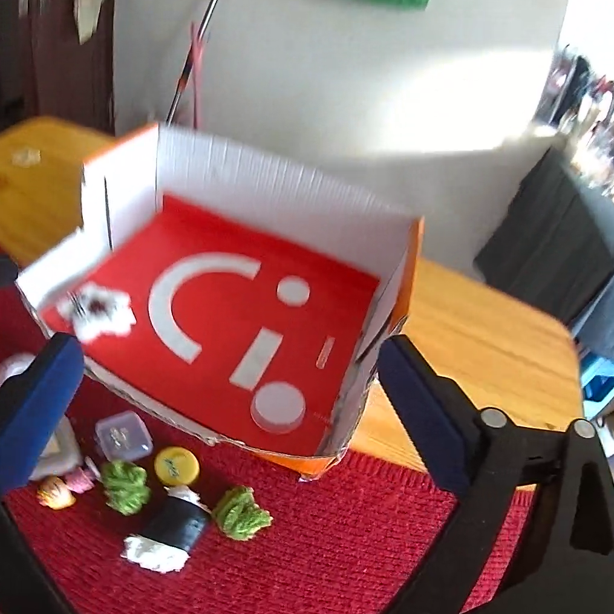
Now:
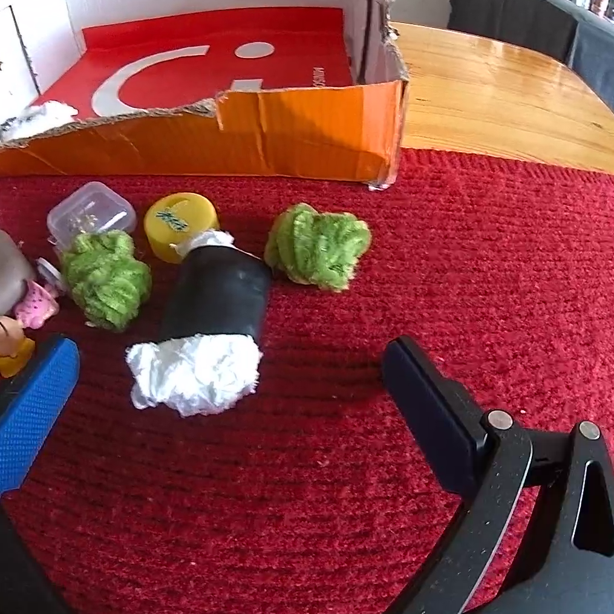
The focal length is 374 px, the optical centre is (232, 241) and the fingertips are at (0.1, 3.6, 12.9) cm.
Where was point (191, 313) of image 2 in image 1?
[163, 531]
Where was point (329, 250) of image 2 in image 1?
[242, 528]
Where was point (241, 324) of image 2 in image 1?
[183, 545]
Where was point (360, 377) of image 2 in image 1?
[231, 580]
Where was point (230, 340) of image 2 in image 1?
[175, 550]
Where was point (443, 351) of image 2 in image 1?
[280, 584]
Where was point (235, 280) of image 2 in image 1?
[189, 524]
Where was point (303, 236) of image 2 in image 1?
[231, 520]
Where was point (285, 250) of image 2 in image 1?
[220, 518]
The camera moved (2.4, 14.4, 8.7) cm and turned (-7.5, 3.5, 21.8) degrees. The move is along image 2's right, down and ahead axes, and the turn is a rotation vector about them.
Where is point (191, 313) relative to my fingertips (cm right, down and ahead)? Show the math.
In image 1: (163, 531)
Lens distortion: too large to triangulate
Depth: about 11.5 cm
Right of the camera = (x - centre x) * depth / focal length = (191 - 232) * 11.5 / 374 = -1.3 cm
Down from the camera = (y - centre y) * depth / focal length = (313 - 241) * 11.5 / 374 = 2.2 cm
Offset = (right, down, depth) - fingertips = (-1.3, 2.2, 11.5) - (0.1, 3.6, 12.9) = (-1.4, -1.4, -1.4) cm
Between the fingers? maybe
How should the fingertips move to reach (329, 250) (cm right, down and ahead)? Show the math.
In image 1: (242, 528)
Lens distortion: too large to triangulate
Depth: about 12.8 cm
Right of the camera = (x - centre x) * depth / focal length = (329 - 232) * 12.8 / 374 = 3.3 cm
Down from the camera = (y - centre y) * depth / focal length = (250 - 241) * 12.8 / 374 = 0.3 cm
Offset = (right, down, depth) - fingertips = (3.3, 0.3, 12.8) - (0.1, 3.6, 12.9) = (3.2, -3.3, -0.1) cm
Between the fingers? no
